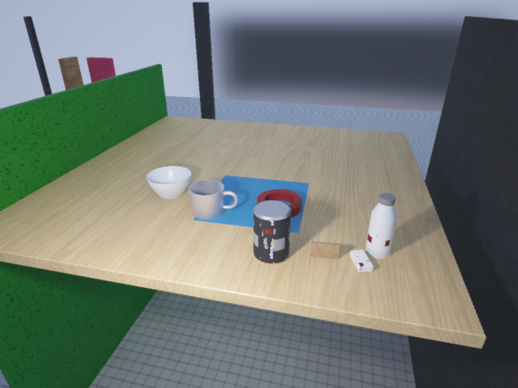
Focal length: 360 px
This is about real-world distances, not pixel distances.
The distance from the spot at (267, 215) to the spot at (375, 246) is 24 cm.
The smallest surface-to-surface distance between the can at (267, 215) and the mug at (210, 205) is 14 cm.
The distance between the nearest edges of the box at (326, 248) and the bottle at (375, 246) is 6 cm.
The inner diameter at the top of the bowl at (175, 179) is 11 cm.
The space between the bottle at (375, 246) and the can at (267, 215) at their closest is 16 cm.
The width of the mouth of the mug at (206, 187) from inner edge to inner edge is 8 cm.
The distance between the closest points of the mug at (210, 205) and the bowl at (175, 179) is 5 cm.
